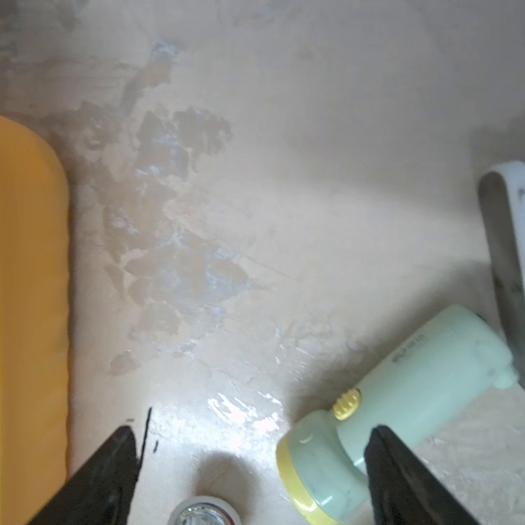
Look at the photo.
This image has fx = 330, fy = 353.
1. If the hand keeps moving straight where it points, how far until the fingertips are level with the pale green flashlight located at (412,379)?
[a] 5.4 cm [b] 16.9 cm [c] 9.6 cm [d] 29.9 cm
a
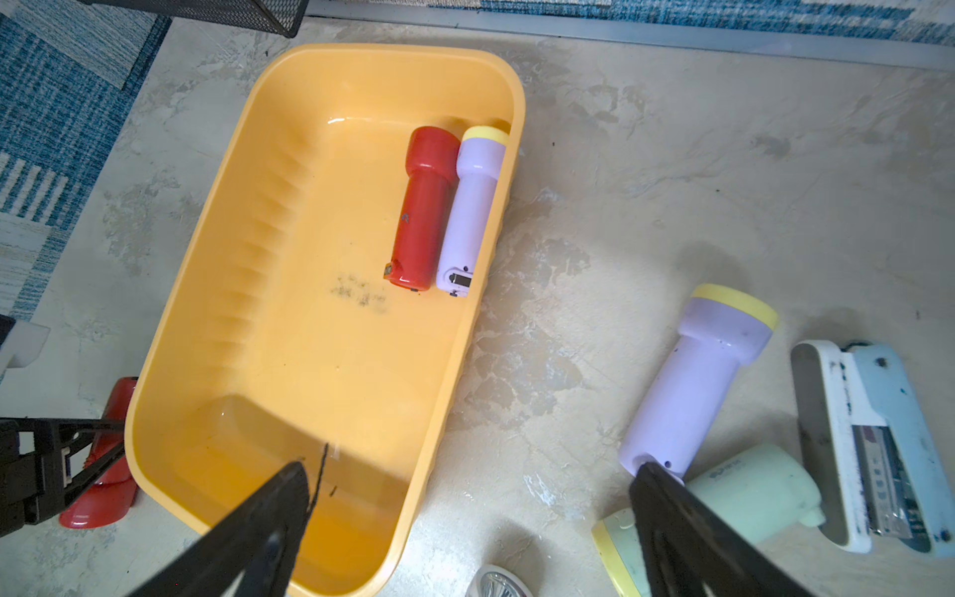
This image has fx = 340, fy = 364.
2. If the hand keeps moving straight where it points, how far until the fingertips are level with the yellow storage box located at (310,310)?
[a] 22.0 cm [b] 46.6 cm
a
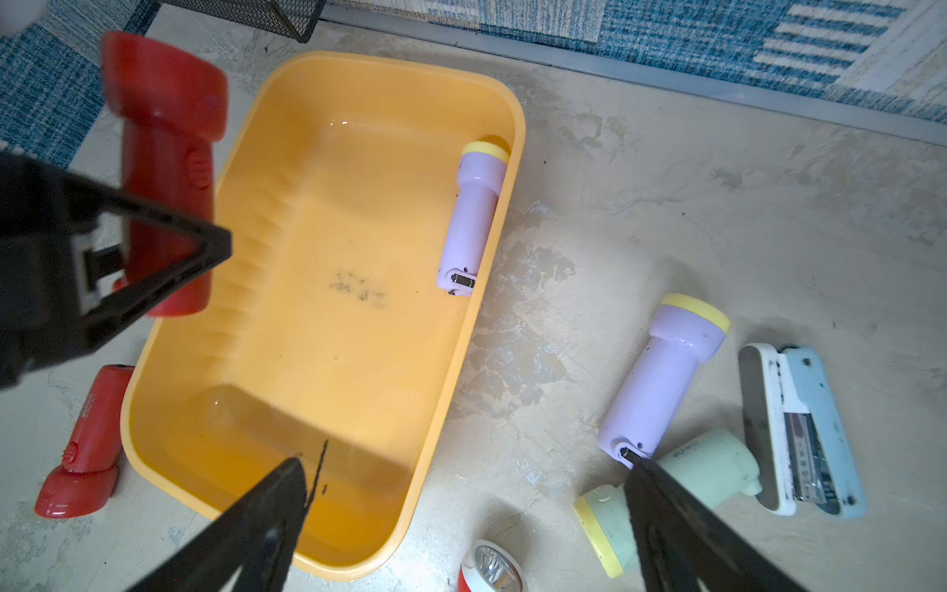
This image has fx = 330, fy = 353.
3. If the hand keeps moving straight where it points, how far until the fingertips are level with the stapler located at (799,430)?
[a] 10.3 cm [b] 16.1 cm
a
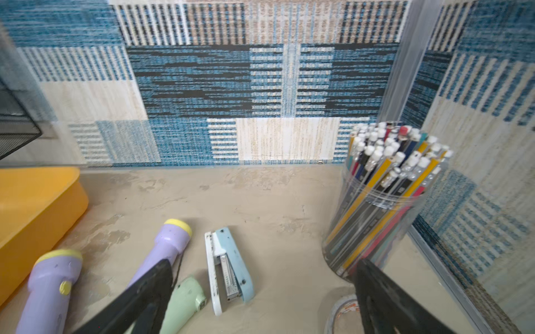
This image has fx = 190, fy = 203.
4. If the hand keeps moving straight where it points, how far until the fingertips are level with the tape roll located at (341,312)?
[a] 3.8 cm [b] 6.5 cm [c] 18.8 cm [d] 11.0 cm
b
